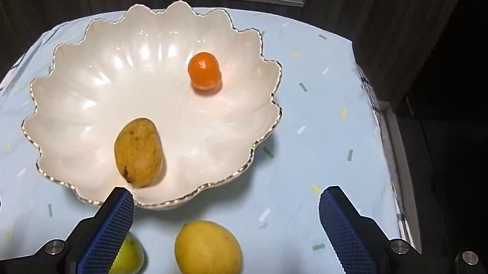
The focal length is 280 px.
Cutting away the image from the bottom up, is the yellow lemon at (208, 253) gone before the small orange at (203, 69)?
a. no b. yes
b.
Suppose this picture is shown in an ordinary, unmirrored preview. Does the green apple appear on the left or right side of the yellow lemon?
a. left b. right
a.
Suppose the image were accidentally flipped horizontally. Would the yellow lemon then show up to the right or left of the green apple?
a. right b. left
b.
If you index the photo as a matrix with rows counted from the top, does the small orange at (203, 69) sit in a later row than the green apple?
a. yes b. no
b.
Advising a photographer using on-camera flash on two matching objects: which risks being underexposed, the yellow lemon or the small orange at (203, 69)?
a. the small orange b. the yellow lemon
a.
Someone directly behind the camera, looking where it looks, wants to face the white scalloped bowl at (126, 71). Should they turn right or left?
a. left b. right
a.
